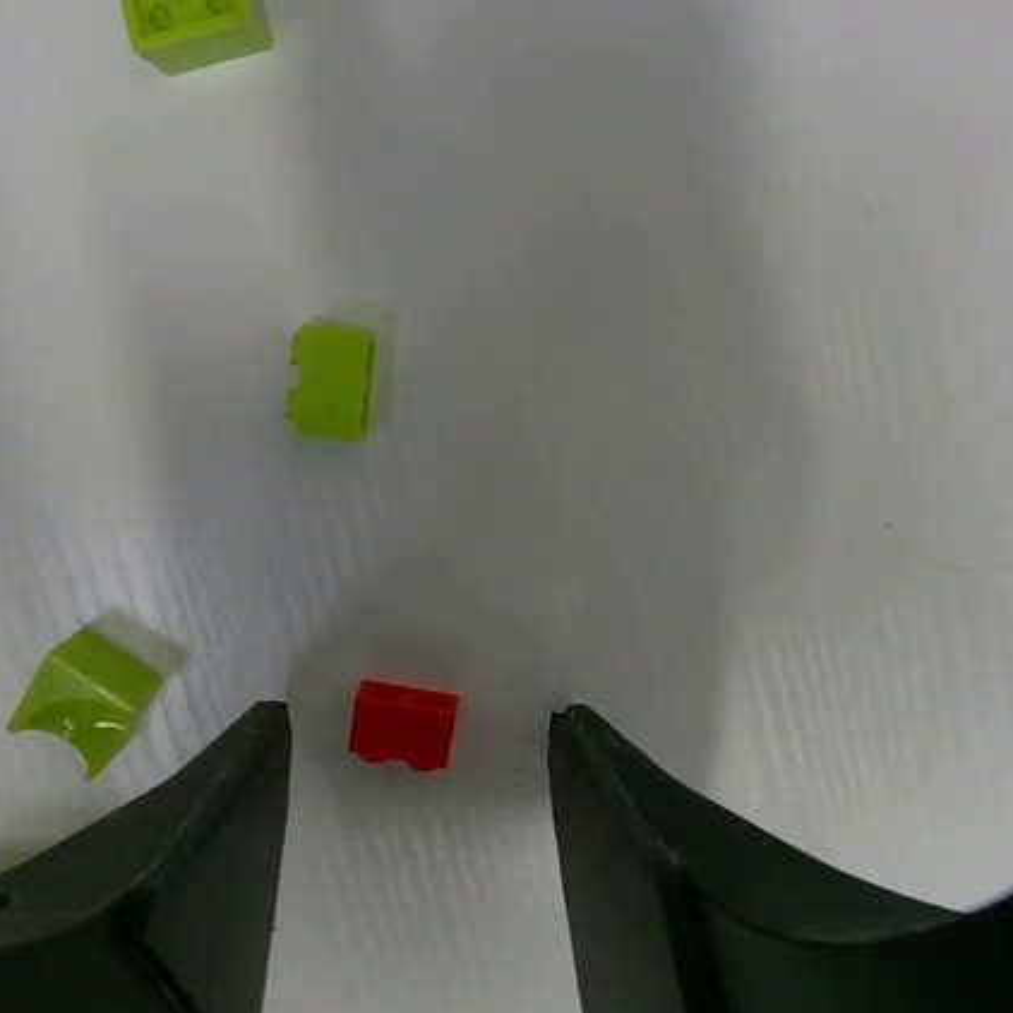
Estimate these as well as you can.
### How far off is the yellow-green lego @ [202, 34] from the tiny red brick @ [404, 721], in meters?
roughly 0.099 m

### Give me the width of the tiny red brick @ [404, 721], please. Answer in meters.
roughly 0.016 m

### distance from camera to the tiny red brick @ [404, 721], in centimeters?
Depth: 14.8 cm.

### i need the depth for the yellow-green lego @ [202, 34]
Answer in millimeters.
The depth is 120 mm.

